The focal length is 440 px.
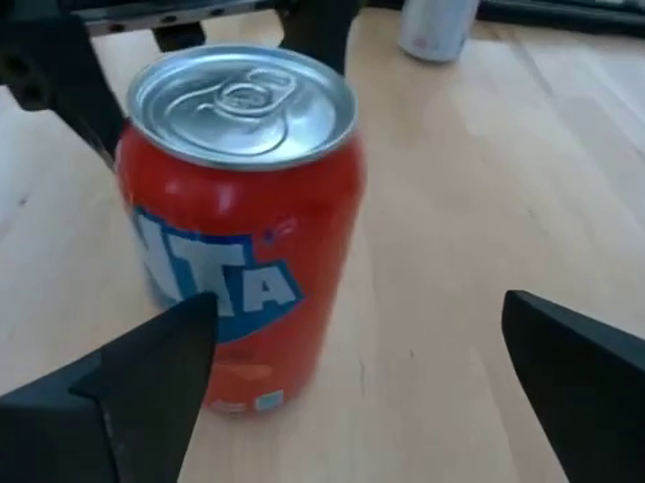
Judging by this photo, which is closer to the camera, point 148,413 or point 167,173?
point 148,413

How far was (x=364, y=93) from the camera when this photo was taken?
1.199 feet

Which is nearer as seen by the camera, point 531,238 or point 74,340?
point 74,340

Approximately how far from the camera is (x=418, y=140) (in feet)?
1.07

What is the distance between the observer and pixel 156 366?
0.07 m

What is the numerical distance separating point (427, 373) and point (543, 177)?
19.1cm

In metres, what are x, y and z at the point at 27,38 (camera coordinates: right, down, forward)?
(-0.085, -0.059, 0.124)

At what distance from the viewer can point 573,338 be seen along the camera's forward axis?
84 millimetres

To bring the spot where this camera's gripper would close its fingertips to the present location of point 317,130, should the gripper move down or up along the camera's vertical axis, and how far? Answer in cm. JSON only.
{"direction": "up", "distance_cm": 4.6}

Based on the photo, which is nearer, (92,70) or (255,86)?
(255,86)

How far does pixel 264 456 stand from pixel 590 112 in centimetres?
39.6

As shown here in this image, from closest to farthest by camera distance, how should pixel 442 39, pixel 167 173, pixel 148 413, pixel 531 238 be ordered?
pixel 148 413 → pixel 167 173 → pixel 531 238 → pixel 442 39

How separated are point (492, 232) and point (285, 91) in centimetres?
19.2

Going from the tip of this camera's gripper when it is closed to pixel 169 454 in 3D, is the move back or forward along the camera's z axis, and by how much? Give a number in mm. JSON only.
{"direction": "back", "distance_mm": 29}

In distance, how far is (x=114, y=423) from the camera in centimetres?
6.2

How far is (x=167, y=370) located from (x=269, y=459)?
104mm

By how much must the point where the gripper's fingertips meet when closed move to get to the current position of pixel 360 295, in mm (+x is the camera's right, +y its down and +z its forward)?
(10, 8, 112)

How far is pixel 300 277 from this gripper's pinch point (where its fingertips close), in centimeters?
1.9

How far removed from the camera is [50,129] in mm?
284

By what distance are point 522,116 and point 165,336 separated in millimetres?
371

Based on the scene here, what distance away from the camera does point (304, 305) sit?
0.13m

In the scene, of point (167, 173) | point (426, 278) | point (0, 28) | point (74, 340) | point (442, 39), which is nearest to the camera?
point (167, 173)

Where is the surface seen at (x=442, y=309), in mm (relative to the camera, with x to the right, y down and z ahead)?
(60, 34, 221)

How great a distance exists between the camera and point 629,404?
2.79 inches

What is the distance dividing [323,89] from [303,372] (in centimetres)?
10.2

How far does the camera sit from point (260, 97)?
110 mm

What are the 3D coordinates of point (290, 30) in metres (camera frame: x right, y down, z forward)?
(-0.014, -0.091, 0.190)
